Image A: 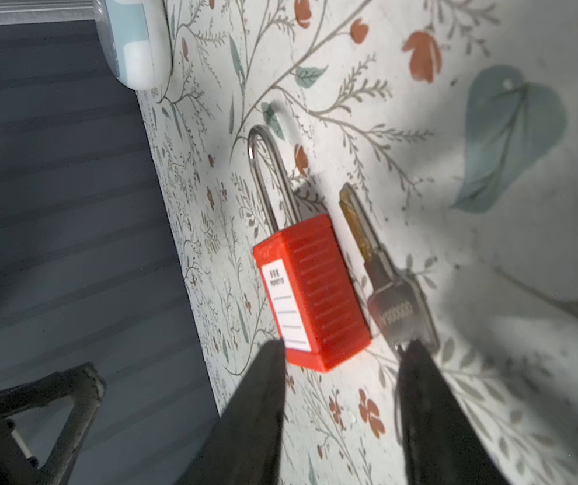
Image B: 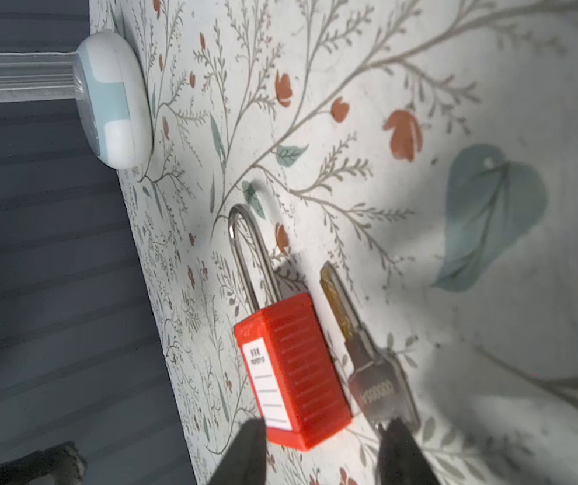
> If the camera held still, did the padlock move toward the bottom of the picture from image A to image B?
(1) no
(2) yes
(2)
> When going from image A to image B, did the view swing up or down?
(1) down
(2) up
(2)
